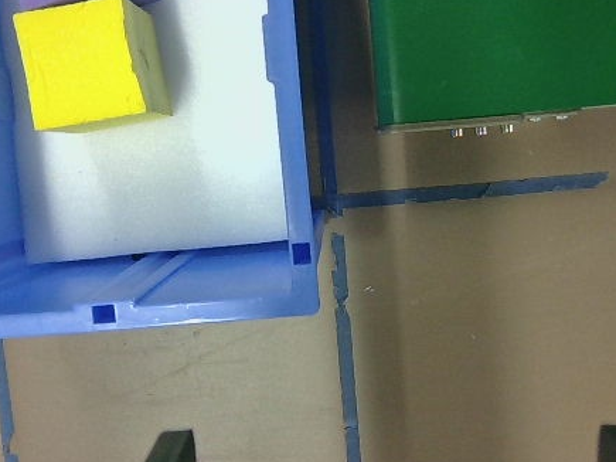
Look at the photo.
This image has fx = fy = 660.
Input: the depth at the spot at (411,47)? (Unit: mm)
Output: 355
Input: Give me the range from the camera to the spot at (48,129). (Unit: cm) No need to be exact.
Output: 36
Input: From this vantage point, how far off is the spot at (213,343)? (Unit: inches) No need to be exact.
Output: 18
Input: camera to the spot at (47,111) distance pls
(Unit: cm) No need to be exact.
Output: 35
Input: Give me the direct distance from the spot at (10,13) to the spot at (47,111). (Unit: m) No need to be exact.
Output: 0.10
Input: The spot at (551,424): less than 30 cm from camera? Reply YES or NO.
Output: NO.
